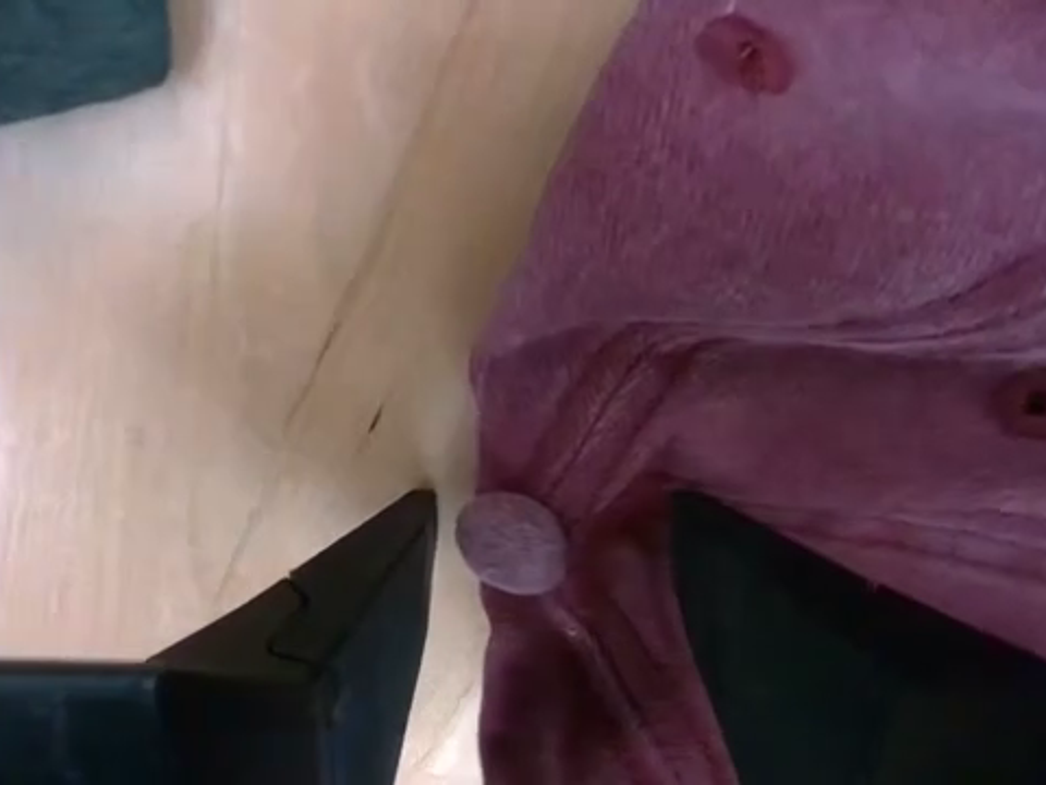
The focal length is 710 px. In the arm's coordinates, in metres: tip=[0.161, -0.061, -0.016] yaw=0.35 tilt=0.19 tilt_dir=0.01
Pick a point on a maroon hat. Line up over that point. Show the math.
Maroon hat: pixel (855, 284)
Where the gripper would land: (531, 523)
Offset right in the picture: about 0.033 m
Offset up in the picture: about 0.040 m
Picture right, in the arm's axes = (cos(yaw), sin(yaw)) = (cos(0.35), sin(0.35)) = (0.939, 0.343)
Picture up, in the arm's axes = (-sin(yaw), cos(yaw)) = (-0.343, 0.939)
Move = offset right * picture right + offset up * picture up = 0.033 * (0.939, 0.343) + 0.040 * (-0.343, 0.939) = (0.017, 0.049) m
Target = tip + move = (0.161, -0.061) + (0.017, 0.049) = (0.178, -0.012) m
Distance to move = sqrt(0.017^2 + 0.049^2) = 0.052 m
Lined up to begin with (within 0.02 m)? 0.052 >= 0.02, so no
